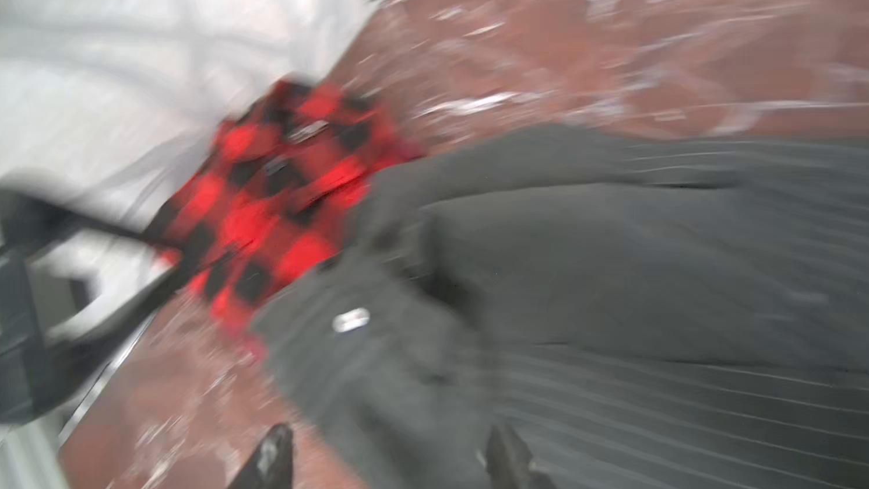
**Is the gripper lined up with the white button to within 4 cm? Reply YES or NO.**
NO

**How far would my fingertips travel in a straight line to get to the red-and-black plaid shirt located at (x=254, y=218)? Report lengths in cm.**
30.5

**Question for the scene: gripper goes 6 cm ahead in its facing direction — is the white button still beyond it? Reply YES or NO.**
YES

